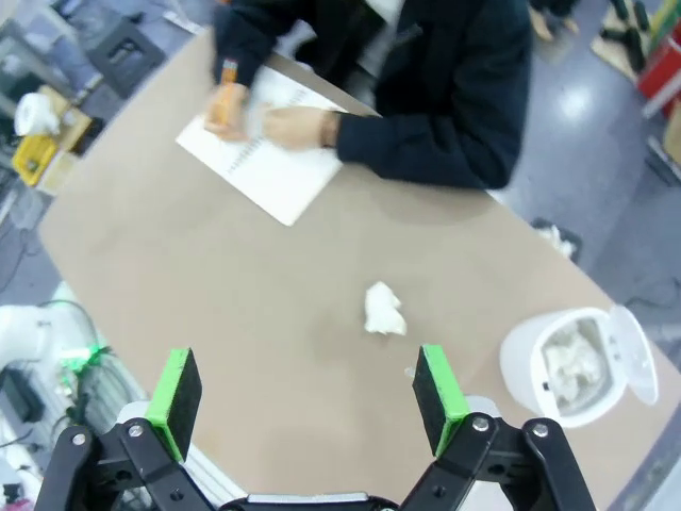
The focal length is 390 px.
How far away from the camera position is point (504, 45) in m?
0.415

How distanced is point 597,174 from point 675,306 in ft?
2.315

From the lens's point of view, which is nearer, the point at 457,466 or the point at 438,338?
the point at 457,466

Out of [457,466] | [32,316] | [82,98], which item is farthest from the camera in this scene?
[82,98]

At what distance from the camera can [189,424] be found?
11.3cm

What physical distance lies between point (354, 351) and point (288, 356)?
0.097m

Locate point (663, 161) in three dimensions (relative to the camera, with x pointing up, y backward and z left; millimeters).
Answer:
(501, -1353, -1555)

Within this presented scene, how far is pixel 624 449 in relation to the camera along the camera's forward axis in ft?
1.510

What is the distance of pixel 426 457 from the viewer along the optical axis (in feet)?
1.656

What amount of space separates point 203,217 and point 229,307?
6.13 inches

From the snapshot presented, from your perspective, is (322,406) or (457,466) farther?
(322,406)

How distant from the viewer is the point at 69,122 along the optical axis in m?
1.606

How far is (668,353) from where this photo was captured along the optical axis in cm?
122.3

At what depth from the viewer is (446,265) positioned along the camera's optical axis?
0.547m

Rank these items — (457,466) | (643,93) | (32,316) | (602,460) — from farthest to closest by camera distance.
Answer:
(643,93) → (32,316) → (602,460) → (457,466)

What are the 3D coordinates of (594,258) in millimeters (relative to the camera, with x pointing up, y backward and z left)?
(29, -1356, -1037)

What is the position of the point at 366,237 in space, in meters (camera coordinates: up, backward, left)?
(0.040, -0.569, -0.037)

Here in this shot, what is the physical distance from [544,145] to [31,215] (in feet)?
8.808

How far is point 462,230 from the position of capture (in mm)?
553

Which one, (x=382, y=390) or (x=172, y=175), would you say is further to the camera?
(x=172, y=175)

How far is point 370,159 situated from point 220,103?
0.848ft

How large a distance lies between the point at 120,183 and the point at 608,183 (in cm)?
177.6

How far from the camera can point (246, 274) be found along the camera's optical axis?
1.912 feet
